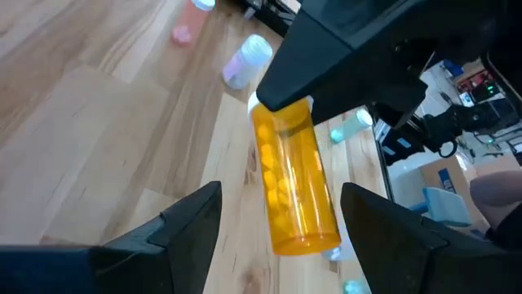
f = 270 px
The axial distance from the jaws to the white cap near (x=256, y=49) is 207 mm.
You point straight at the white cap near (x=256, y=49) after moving 18 mm left and 59 mm up.
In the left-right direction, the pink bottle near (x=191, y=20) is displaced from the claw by 87 mm left.
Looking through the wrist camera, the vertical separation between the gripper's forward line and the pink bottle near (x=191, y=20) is 88 mm up.
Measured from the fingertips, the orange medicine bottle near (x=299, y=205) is 28 mm away.
